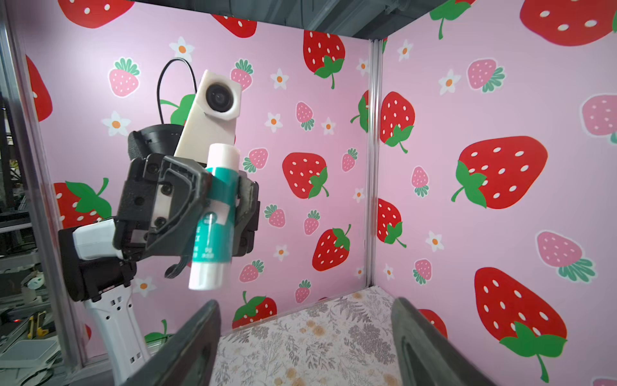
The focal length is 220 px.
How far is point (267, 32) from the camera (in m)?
0.666
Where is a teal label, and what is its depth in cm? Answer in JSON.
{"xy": [213, 250], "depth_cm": 10.5}
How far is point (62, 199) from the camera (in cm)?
54.3
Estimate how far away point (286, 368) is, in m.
0.582
